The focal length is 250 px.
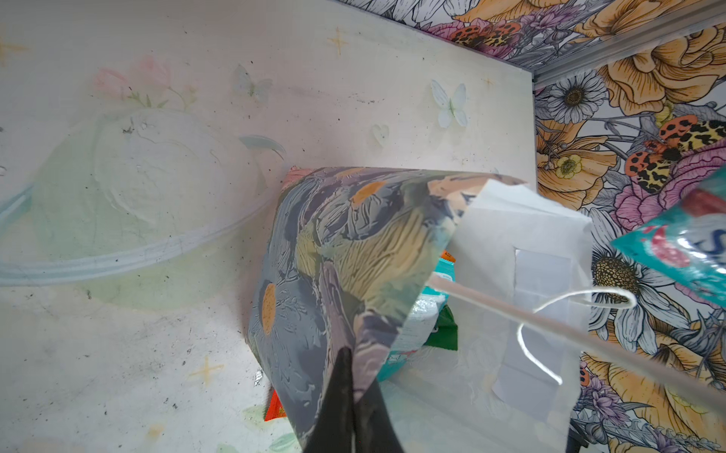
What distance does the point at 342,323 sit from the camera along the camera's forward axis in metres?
0.099

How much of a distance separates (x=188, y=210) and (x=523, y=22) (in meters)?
0.624

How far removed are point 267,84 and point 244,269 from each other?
20.6 centimetres

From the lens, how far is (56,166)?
215 mm

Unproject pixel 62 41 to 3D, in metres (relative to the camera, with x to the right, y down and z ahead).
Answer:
(-0.251, -0.143, 0.215)

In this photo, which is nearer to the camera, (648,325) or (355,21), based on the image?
(355,21)

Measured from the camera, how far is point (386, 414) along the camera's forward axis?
0.215ft

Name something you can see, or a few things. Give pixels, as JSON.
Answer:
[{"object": "clear plastic lid", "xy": [129, 196]}]

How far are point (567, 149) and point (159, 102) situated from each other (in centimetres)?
90.1

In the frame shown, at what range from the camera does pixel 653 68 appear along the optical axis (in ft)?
1.841

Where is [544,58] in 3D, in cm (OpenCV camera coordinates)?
(44.7, -36.2, 60.5)

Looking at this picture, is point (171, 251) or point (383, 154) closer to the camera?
point (171, 251)

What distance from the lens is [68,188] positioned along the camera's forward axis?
21.9 cm

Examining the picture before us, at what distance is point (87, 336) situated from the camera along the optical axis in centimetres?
22.8

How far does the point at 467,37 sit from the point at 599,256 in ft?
2.077

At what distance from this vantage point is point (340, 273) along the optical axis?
0.111m

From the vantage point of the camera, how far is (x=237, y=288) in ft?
0.951

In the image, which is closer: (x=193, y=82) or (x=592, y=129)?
(x=193, y=82)
